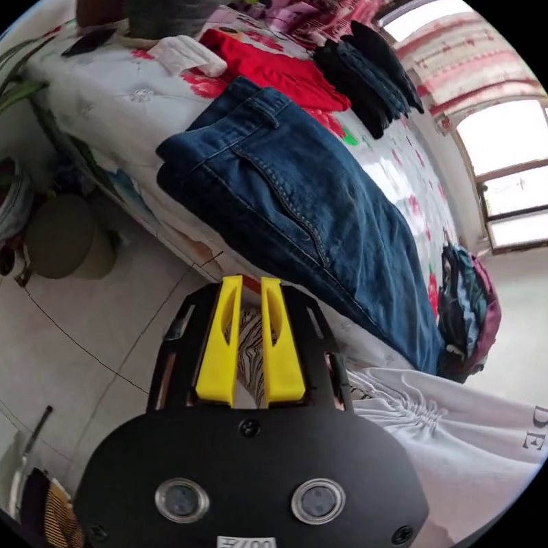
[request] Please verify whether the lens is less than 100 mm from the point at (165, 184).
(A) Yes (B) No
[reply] (B) No
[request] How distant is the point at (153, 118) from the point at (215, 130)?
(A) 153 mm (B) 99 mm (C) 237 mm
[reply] (B) 99 mm
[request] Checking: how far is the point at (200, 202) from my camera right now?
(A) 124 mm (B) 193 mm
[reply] (B) 193 mm
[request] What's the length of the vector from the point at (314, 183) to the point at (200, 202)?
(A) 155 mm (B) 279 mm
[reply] (A) 155 mm
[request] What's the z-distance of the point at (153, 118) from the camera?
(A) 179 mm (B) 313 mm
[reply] (A) 179 mm
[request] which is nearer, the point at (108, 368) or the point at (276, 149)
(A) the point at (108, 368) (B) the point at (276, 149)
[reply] (B) the point at (276, 149)
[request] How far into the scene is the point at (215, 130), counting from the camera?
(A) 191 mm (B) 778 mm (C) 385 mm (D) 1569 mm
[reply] (A) 191 mm
